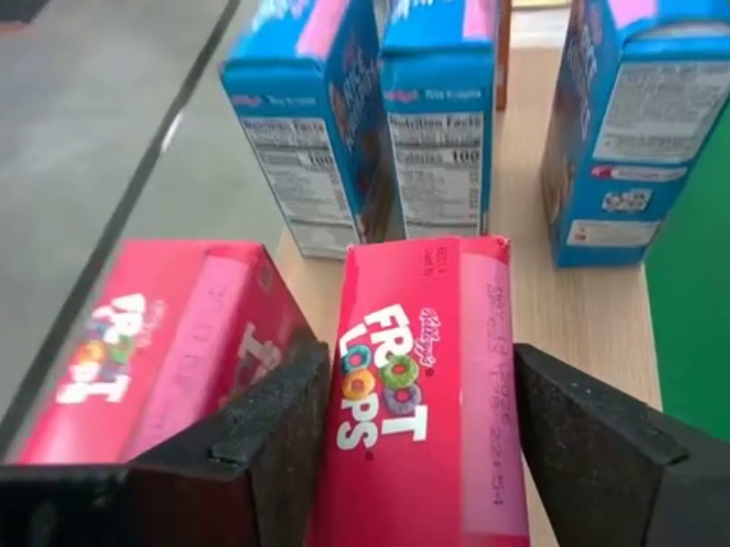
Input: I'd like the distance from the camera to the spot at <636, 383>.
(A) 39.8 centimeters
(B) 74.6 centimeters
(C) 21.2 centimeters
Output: (C) 21.2 centimeters
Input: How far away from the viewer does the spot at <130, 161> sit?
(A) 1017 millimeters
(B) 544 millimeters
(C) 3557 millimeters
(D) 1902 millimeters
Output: (D) 1902 millimeters
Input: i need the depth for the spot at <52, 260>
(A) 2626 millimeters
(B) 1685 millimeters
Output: (B) 1685 millimeters
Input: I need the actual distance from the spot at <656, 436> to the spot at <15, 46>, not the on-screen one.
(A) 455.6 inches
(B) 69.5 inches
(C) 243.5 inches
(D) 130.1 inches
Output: (D) 130.1 inches
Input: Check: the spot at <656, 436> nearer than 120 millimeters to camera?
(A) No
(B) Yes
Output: (B) Yes
